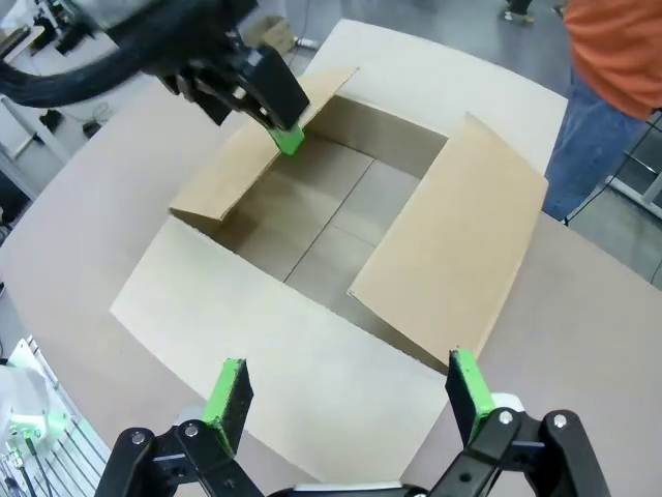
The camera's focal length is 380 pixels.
nearest pick (the point at <540, 312>, the point at <520, 170>) ... The point at <520, 170>.
the point at <214, 467> or the point at <520, 396> in front ... The point at <214, 467>.
camera distance difference the point at <190, 78> vs the point at <167, 445> ... 11.7 cm.
